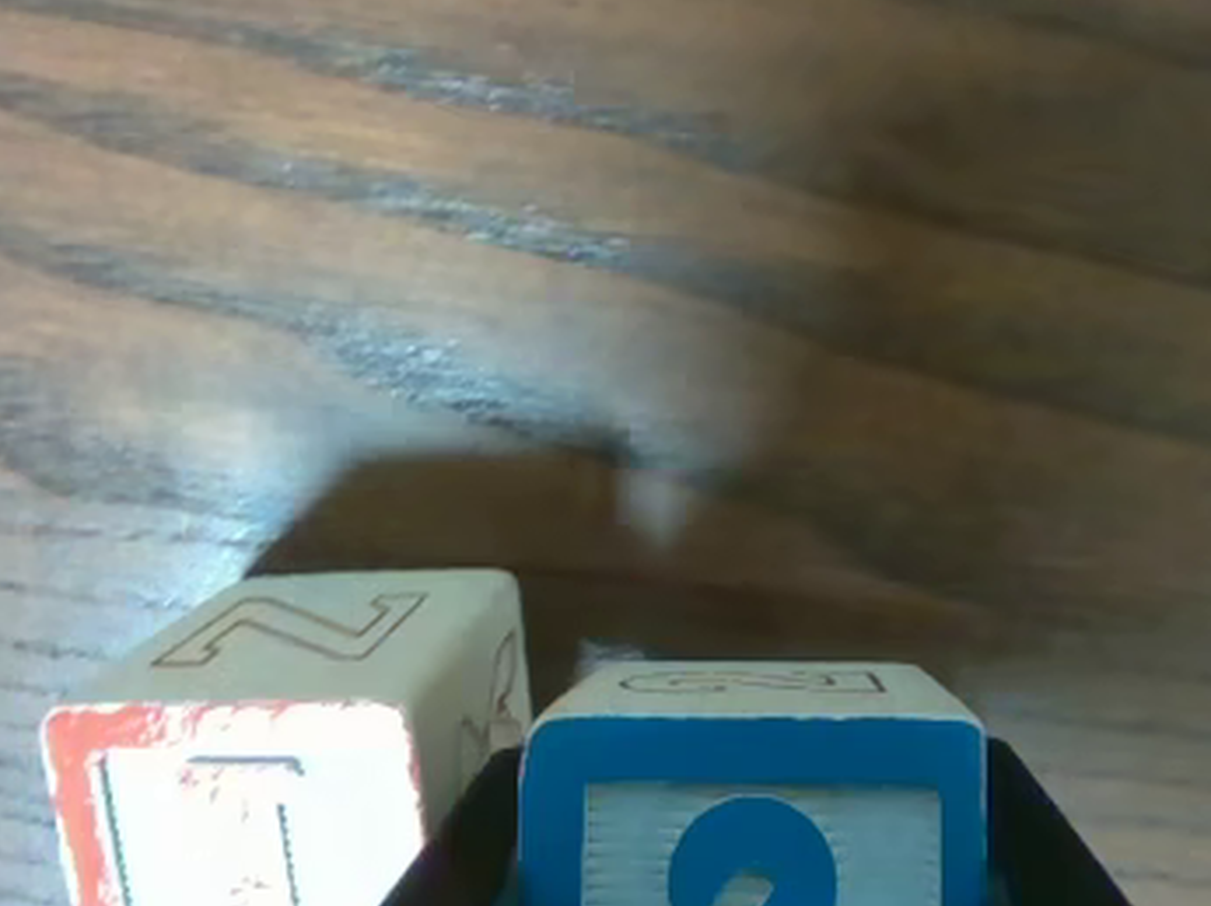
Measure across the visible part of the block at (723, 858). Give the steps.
True size ≈ 3.1 cm
Edge pixels: (519, 858), (985, 858)
Apparent size = 985 − 519 = 466 px
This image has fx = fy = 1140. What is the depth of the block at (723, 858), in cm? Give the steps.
Depth = focal length × true size / apparent size = 1140 × 3.1 / 466 = 7.6 cm
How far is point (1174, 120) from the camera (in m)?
0.100
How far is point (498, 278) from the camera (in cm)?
10.7
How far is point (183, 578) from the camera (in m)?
0.116
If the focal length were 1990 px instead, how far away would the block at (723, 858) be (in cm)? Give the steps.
Depth = focal length × true size / apparent size = 1990 × 3.1 / 466 = 13.2 cm
